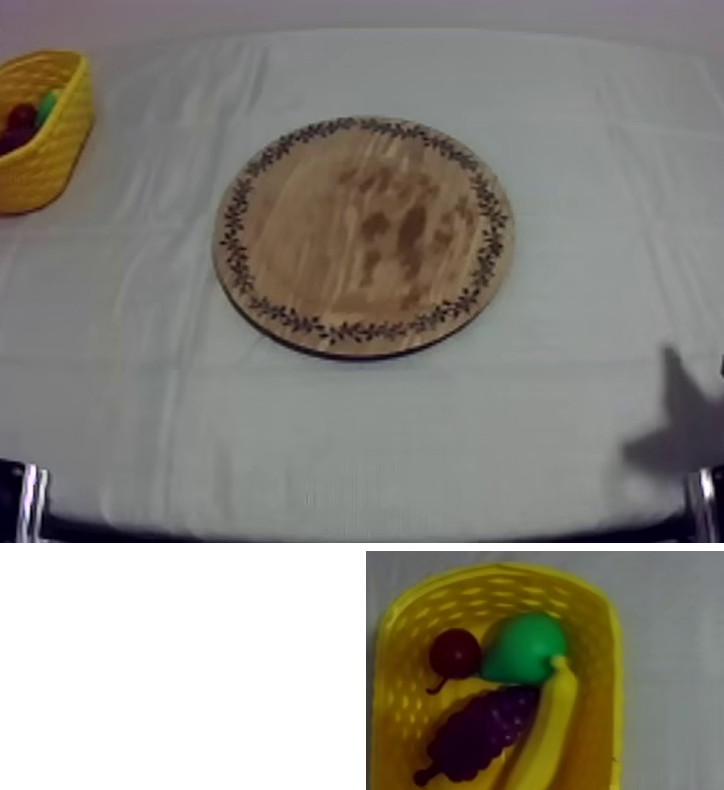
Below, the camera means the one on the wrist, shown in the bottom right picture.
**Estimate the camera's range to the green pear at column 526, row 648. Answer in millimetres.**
336 millimetres from the camera.

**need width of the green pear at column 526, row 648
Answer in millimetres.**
It's about 58 millimetres across.

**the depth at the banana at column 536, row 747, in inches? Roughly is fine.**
The camera is 13 inches from the banana at column 536, row 747.

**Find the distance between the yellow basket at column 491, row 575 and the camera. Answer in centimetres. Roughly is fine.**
I'd say 30 centimetres.

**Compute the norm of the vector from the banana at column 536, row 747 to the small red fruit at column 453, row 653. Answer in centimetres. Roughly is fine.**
11 centimetres or so.

